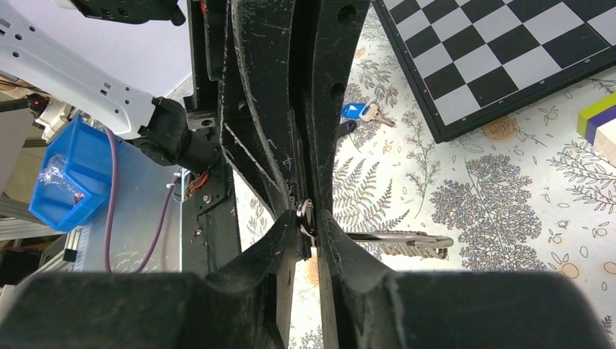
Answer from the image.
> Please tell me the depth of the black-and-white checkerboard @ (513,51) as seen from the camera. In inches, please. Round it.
That's 13 inches.
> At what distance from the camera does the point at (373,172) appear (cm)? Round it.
Approximately 39 centimetres.
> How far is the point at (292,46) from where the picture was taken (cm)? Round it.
Roughly 13 centimetres from the viewpoint.
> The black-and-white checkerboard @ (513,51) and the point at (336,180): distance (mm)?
roughly 230 millimetres
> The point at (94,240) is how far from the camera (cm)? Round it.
The point at (94,240) sits about 74 centimetres away.
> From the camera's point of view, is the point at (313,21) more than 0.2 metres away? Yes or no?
No
